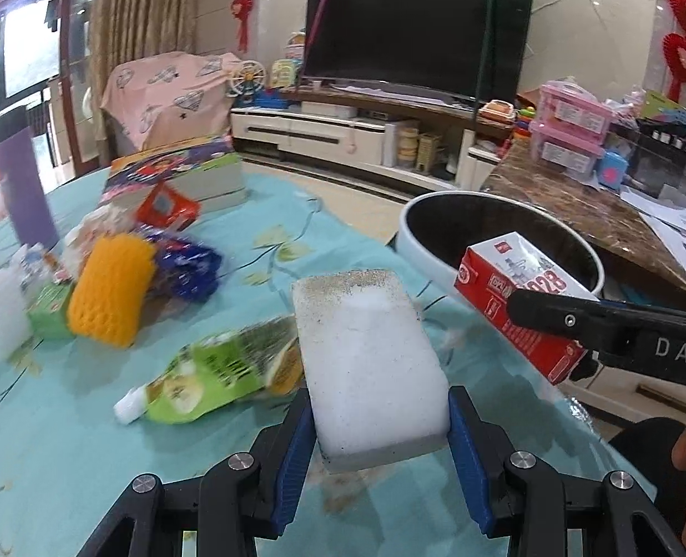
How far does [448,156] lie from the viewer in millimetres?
1485

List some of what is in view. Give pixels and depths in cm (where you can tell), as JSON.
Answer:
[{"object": "small green box", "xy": [50, 309]}, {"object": "carton", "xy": [499, 273], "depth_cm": 18.0}, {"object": "purple bottle", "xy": [25, 190]}, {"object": "orange foam net", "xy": [111, 290]}, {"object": "blue wrapper", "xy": [183, 268], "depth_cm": 25.0}, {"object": "green pouch", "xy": [216, 373], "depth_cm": 17.1}]

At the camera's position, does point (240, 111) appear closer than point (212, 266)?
No

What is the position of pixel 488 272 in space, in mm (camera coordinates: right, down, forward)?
(81, -5, 186)

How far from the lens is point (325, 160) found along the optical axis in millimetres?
1705

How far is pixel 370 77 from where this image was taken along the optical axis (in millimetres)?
1592

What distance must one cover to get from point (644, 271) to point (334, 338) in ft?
2.031

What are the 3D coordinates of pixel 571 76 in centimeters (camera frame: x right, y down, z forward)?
(105.3, -101.3, 121.0)

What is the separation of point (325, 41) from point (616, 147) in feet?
5.047

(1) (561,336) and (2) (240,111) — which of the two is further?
(2) (240,111)

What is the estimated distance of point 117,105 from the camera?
5.911 ft

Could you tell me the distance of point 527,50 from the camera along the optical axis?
49.67 inches

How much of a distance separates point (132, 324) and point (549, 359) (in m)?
0.261

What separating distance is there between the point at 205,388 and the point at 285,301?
126 mm

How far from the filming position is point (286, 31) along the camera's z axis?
1.853 meters

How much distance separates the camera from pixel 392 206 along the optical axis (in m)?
1.465

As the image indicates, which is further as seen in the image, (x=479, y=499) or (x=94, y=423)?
(x=94, y=423)

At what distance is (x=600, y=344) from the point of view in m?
0.132
